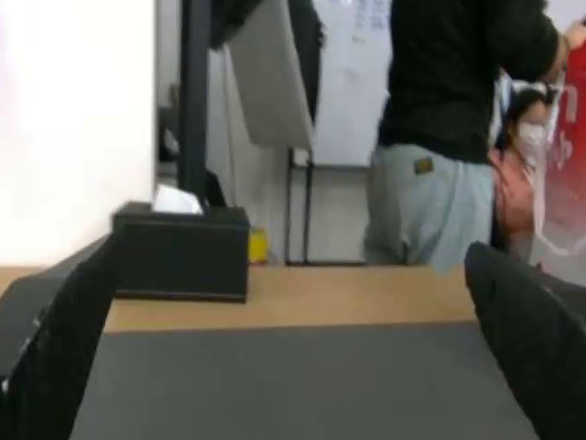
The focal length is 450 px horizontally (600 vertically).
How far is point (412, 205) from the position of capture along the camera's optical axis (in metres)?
1.35

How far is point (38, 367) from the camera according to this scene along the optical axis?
3.20 inches

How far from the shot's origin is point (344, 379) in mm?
463

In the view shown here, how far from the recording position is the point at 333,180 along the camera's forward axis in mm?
3013

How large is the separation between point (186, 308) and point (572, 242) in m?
0.45

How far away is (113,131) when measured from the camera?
737 mm

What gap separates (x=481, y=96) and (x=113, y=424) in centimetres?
120.2

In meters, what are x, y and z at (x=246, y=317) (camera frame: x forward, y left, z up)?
(0.595, 0.063, -0.099)

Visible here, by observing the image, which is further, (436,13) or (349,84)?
(349,84)

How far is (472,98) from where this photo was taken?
1281mm

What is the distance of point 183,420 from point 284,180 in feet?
8.91

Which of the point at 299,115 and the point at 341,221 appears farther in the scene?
the point at 341,221

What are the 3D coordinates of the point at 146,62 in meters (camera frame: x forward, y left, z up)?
(0.744, 0.245, 0.195)

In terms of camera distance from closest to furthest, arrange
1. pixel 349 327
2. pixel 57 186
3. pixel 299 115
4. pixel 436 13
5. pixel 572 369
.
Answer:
pixel 572 369
pixel 349 327
pixel 57 186
pixel 436 13
pixel 299 115

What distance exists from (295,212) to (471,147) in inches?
67.62

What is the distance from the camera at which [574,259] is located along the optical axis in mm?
496

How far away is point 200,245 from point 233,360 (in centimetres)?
17.9

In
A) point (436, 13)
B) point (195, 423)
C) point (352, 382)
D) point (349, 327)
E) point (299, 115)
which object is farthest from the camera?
point (299, 115)

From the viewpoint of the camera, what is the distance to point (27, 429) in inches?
3.05

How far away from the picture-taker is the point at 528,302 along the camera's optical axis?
103mm

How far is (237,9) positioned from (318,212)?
2.12 meters

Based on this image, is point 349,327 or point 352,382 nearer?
point 352,382

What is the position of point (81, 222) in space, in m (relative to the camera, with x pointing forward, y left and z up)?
(0.735, 0.360, -0.003)
